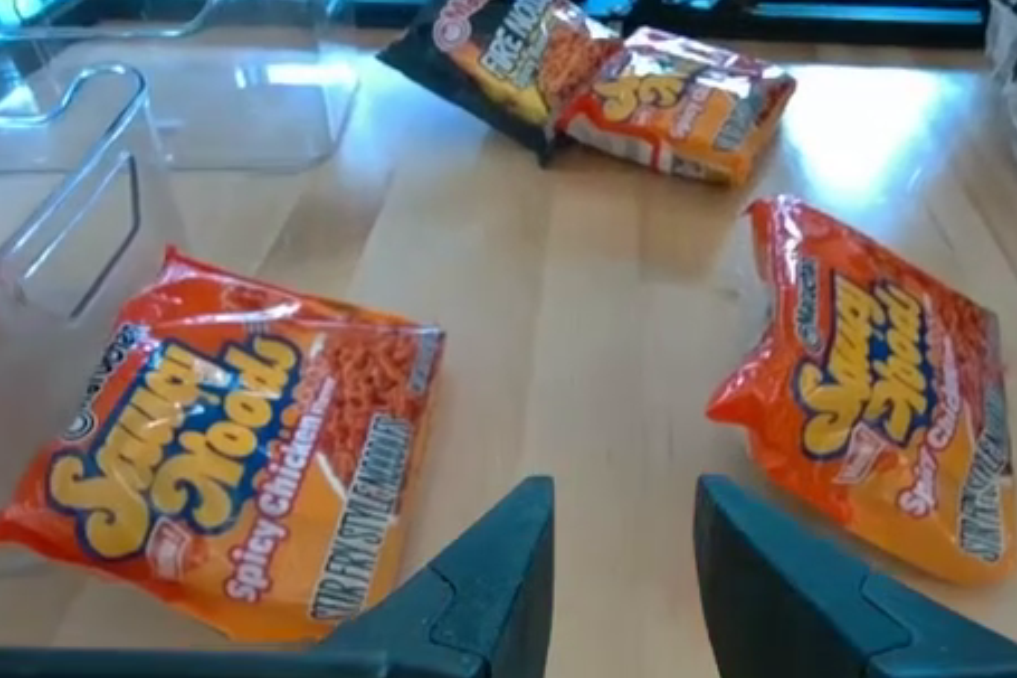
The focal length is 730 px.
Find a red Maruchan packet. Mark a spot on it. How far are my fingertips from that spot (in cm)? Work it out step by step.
Where the fingertips would meet: at (621, 503), depth ≈ 11.0 cm
Red Maruchan packet: at (678, 108), depth ≈ 39.9 cm
Ahead = object depth − fingertip depth = 39.9 − 11.0 = 28.9 cm
Right of the fingertips ≈ 5.8 cm
Down from the fingertips ≈ -16.7 cm
Distance = √(ahead² + right² + down²) = √(28.9² + 5.8² + (-16.7)²) = 33.9 cm
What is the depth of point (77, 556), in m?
0.201
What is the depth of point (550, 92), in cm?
42.4
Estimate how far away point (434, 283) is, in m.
0.355
